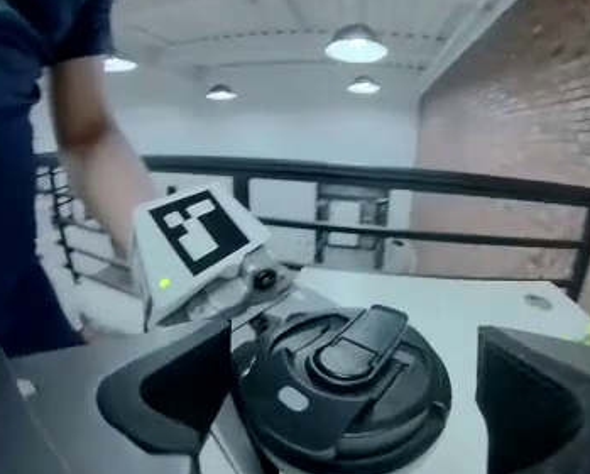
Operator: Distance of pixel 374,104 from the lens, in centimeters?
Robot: 483.0
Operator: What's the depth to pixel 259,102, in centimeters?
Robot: 522.2
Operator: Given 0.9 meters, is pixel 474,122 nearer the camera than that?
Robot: No.
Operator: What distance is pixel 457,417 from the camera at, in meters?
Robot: 0.223
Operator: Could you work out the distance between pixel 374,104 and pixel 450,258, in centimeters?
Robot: 382.8
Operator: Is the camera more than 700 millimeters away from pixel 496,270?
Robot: Yes.
